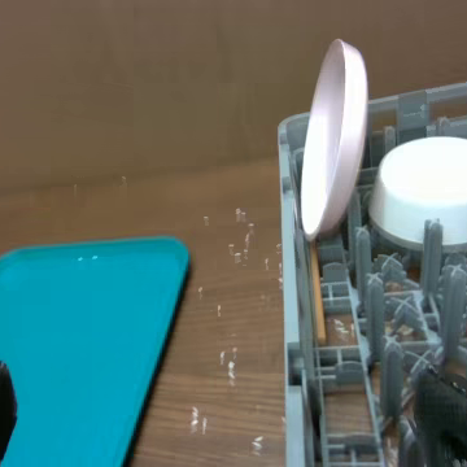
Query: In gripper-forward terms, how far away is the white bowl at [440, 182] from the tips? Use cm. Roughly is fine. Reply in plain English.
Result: The forward offset of the white bowl at [440, 182] from the gripper's fingertips along the tool axis is 26 cm.
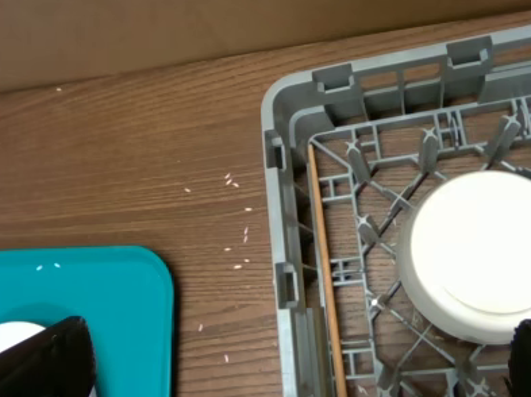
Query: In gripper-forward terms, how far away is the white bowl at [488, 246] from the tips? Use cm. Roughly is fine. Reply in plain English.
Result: The forward offset of the white bowl at [488, 246] from the gripper's fingertips along the tool axis is 15 cm.
